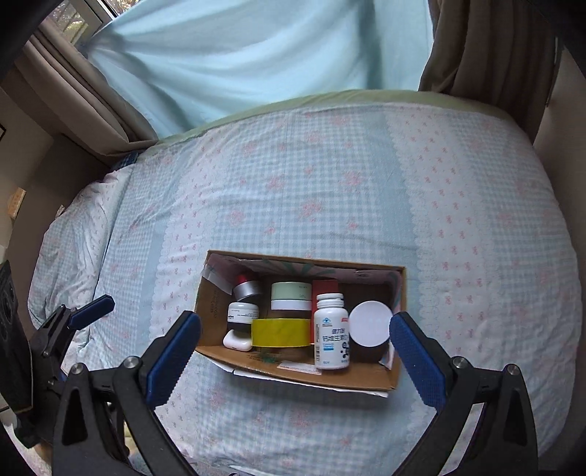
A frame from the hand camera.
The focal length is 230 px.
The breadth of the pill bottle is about 0.049 m.
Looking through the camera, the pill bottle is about 0.284 m away.
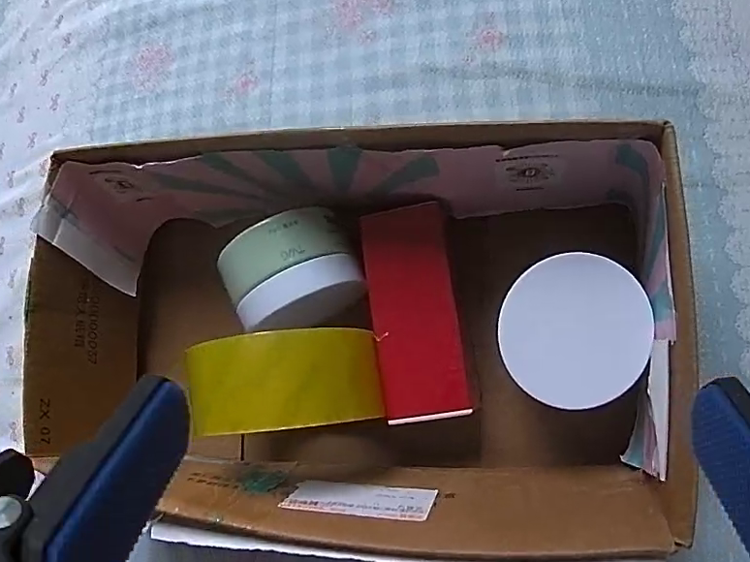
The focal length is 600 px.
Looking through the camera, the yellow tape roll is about 0.237 m away.
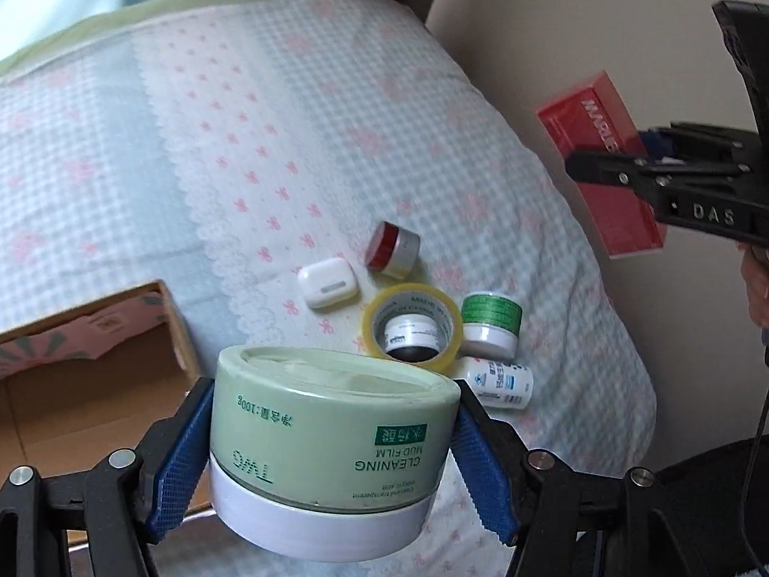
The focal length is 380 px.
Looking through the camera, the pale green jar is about 0.071 m away.
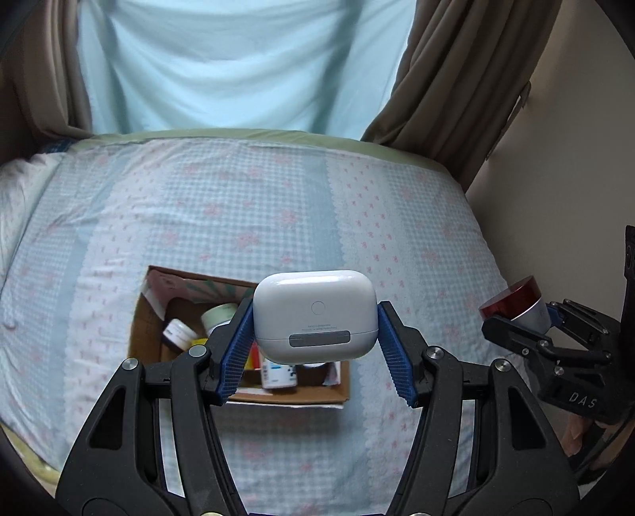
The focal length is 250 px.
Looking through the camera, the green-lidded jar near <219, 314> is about 0.339 m away.
